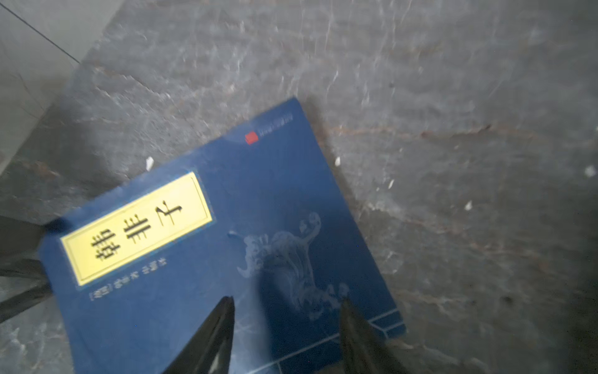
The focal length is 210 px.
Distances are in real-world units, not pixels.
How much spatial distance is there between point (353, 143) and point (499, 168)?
7.9cm

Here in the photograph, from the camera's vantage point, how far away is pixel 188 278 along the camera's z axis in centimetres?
11.9

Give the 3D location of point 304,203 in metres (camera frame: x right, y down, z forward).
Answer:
(0.009, 0.009, 0.117)

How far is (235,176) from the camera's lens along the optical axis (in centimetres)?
12.7

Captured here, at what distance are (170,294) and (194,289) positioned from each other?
0.015 metres

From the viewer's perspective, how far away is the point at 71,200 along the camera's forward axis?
0.172m

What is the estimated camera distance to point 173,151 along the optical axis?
6.43 inches

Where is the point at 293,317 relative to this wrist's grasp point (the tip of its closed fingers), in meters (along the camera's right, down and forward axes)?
(0.003, 0.011, 0.012)

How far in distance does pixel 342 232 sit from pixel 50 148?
26.7cm

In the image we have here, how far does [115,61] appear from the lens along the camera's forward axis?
0.671ft

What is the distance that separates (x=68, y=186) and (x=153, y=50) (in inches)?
5.31

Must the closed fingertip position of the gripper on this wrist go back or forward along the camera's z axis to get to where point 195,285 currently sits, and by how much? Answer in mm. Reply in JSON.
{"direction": "forward", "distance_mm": 22}

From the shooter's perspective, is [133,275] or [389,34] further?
[389,34]

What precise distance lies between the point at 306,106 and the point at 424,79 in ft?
0.256

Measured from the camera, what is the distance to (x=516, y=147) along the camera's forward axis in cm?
11.7

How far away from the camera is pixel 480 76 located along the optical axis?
130mm

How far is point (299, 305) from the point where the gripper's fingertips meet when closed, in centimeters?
1.4

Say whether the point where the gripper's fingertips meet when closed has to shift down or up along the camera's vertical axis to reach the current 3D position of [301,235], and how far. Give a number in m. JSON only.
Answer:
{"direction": "up", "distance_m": 0.027}

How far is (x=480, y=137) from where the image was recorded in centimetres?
12.2

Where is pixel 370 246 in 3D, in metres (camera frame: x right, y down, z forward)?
(0.047, 0.031, 0.119)

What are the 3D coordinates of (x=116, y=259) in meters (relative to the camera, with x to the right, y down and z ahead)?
(-0.104, 0.041, 0.127)

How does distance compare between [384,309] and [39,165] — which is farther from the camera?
[39,165]

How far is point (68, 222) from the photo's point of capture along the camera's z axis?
5.47 inches

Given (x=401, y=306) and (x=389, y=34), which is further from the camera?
(x=389, y=34)

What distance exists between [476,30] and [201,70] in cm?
20.3

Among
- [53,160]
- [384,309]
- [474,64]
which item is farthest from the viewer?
[53,160]

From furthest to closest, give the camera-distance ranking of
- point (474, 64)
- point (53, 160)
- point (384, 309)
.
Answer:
point (53, 160) > point (474, 64) > point (384, 309)
